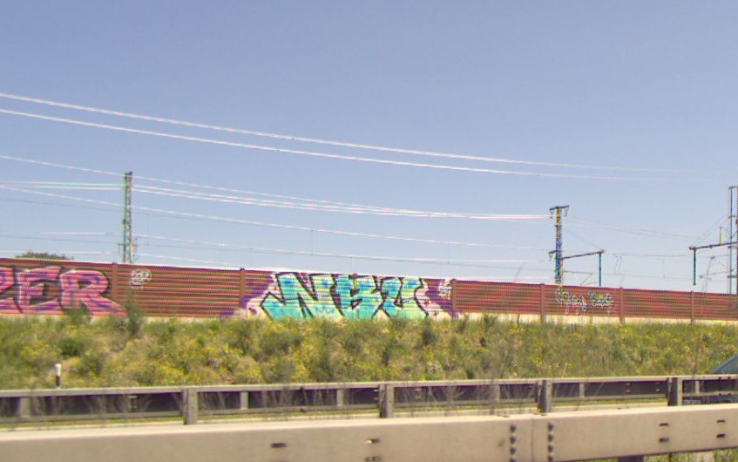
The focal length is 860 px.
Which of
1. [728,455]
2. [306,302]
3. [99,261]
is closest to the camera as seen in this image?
[728,455]

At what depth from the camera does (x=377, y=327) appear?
123 ft

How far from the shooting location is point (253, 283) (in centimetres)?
3757

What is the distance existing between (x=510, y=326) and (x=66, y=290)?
1876 cm

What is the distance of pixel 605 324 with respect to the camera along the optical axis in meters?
42.0

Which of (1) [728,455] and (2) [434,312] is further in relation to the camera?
(2) [434,312]

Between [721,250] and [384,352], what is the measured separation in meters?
14.0

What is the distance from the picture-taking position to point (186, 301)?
36529 millimetres

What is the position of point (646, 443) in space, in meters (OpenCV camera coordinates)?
(1.16, 0.85, 3.43)

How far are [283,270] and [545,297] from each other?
1360cm

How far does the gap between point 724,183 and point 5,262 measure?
27510mm

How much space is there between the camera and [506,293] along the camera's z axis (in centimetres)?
4198

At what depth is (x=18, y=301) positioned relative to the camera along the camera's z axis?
3427cm

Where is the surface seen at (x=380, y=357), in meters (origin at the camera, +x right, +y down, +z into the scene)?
(0.48, 4.99, 34.87)

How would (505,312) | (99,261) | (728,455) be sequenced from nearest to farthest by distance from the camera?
(728,455) → (99,261) → (505,312)

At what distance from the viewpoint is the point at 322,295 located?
3863cm

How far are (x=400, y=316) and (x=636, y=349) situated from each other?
11579mm

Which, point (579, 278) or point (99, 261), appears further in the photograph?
point (579, 278)

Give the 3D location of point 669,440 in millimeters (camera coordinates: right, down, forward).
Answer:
(1257, 841, 3410)

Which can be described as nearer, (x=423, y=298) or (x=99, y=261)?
(x=99, y=261)

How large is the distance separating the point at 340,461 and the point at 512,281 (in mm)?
39987

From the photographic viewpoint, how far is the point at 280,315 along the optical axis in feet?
119

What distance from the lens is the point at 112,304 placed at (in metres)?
35.4
